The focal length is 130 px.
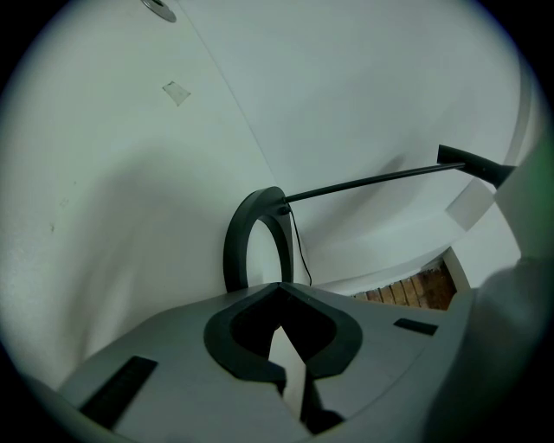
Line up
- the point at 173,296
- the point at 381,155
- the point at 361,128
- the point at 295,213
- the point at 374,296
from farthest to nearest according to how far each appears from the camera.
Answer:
the point at 374,296, the point at 295,213, the point at 381,155, the point at 361,128, the point at 173,296

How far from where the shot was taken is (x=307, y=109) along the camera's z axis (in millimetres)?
182

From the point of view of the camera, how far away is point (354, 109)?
17.2cm

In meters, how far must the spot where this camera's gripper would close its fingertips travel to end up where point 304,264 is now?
0.285

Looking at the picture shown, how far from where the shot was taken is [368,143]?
0.707 ft

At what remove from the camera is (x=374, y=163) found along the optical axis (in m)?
0.245

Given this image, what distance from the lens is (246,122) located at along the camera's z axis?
0.189m

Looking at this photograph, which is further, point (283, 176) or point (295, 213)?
point (295, 213)

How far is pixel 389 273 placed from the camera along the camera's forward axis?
1.215ft

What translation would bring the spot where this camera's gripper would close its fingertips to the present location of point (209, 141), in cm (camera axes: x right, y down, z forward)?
(-6.3, -11.8, -1.7)

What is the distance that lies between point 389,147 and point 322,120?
172mm

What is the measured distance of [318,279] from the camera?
0.400 meters

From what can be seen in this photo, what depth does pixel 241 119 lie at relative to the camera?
17.3 cm

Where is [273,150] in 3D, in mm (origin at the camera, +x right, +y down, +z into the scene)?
(-5, -136, 242)

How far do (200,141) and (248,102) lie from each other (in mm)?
165

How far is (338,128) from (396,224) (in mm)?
432

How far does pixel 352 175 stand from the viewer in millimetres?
274

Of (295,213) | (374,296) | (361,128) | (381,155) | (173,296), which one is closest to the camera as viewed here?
(173,296)

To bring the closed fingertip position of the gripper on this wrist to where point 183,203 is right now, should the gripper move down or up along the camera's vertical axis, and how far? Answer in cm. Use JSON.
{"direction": "up", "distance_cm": 6.2}

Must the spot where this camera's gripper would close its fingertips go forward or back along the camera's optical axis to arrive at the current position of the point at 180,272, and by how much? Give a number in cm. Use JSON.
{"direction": "back", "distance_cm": 5.7}

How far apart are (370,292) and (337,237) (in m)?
0.308

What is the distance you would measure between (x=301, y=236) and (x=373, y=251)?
0.260m

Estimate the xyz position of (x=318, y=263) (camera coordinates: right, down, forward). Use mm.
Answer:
(152, 156, 434)

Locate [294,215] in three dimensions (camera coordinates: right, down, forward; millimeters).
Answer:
(54, -12, 366)

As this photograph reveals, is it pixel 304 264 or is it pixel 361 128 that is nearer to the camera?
pixel 361 128

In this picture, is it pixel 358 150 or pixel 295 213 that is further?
pixel 295 213

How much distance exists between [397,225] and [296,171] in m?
0.453
